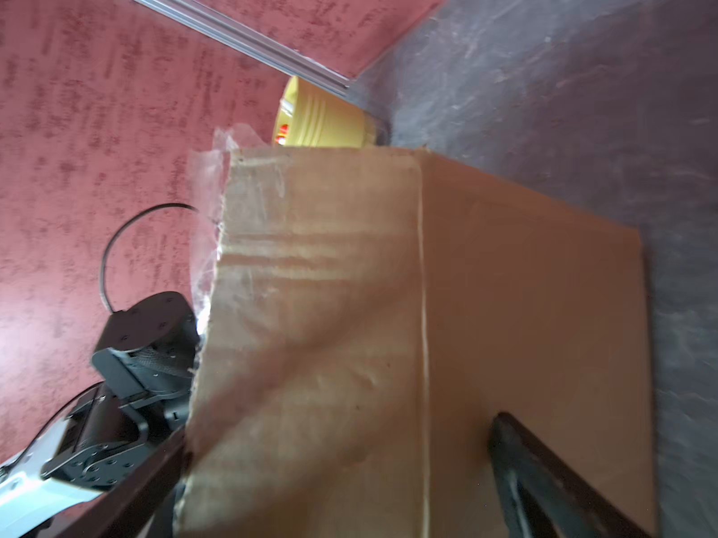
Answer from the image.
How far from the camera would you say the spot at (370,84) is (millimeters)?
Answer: 564 millimeters
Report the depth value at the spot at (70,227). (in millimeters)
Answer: 523 millimeters
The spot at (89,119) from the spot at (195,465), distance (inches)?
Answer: 27.5 inches
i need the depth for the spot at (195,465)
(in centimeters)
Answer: 7.8 centimeters
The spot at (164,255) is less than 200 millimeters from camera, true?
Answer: Nope
